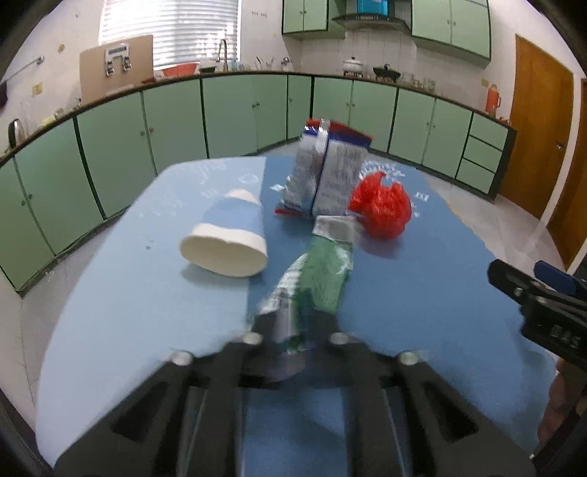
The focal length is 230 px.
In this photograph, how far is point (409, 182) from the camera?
1.236ft

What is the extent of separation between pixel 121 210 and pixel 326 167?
1473 millimetres

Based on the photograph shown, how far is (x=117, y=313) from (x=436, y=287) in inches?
12.31

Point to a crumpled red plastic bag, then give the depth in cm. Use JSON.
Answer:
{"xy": [381, 205], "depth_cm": 21.6}

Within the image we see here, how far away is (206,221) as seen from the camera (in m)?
0.191

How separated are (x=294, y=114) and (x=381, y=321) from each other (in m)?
2.354

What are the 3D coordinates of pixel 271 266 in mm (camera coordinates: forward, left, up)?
(212, 23, -24)

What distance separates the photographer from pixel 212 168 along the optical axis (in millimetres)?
392

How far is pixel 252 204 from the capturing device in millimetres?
219

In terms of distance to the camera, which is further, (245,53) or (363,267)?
(245,53)

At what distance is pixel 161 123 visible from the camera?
109.3cm

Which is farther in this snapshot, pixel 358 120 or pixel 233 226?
pixel 358 120

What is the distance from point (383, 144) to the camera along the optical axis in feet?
6.533

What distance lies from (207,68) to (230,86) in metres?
0.243

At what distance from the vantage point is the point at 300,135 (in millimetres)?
2310

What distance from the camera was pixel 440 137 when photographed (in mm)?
1578

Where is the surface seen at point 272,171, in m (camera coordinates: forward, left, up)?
(0.377, 0.039, 0.120)
